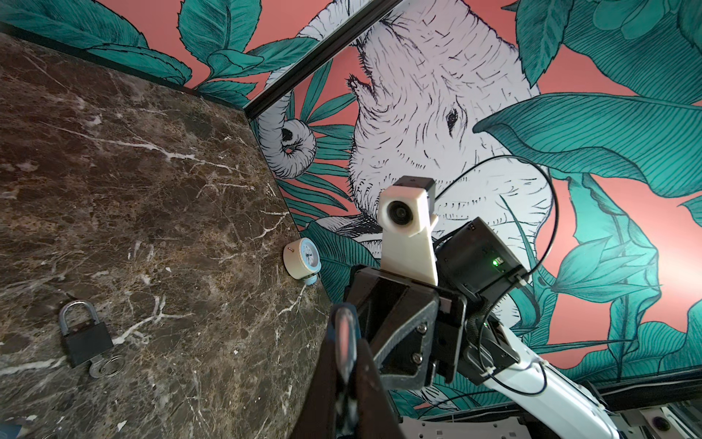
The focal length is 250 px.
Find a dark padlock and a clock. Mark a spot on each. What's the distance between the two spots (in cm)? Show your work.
Dark padlock: pixel (86, 343), depth ≈ 24.8 cm
Clock: pixel (301, 253), depth ≈ 56.5 cm
Offset across the image ≈ 16.5 cm
Depth offset = 56.5 − 24.8 = 31.7 cm
Straight-line distance = √(offset across the image² + depth offset²) = √(16.5² + 31.7²) = 35.7 cm
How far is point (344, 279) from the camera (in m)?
0.751
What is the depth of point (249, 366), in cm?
40.2
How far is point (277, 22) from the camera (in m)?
0.538
